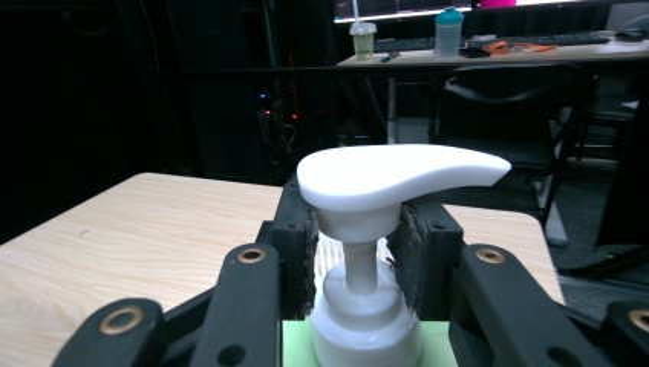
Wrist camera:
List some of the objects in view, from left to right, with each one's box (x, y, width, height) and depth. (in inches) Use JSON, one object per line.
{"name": "black computer tower", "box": [145, 0, 190, 184], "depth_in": 68.9}
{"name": "clear plastic cup", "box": [349, 23, 28, 40], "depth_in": 49.1}
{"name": "black keyboard", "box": [373, 37, 62, 17], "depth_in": 56.8}
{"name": "black chair", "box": [429, 64, 165, 162], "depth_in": 51.3}
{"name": "blue shaker bottle", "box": [435, 6, 29, 52], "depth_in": 43.3}
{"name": "black keyboard", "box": [467, 32, 144, 15], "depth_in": 44.5}
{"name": "black chair", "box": [576, 93, 64, 68], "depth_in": 72.8}

